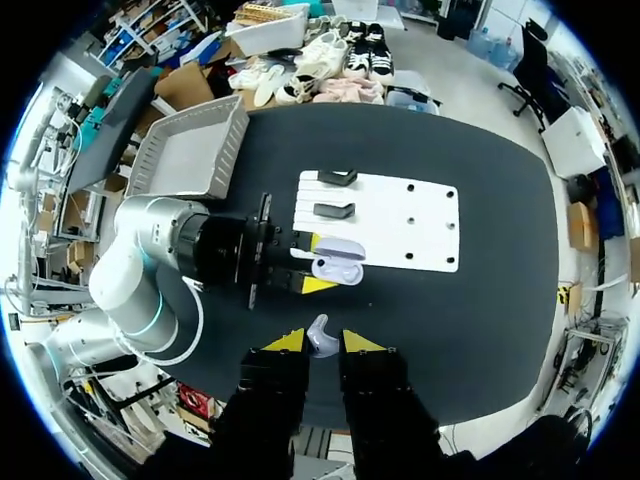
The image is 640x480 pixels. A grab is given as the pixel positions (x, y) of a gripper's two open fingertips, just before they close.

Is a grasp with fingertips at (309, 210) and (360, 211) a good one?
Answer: Yes

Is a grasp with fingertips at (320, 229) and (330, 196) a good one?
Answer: Yes

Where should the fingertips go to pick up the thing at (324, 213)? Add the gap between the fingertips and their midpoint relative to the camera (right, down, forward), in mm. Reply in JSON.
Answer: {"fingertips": [[334, 225], [335, 202]], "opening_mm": 41, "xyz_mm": [17, -63, 349]}

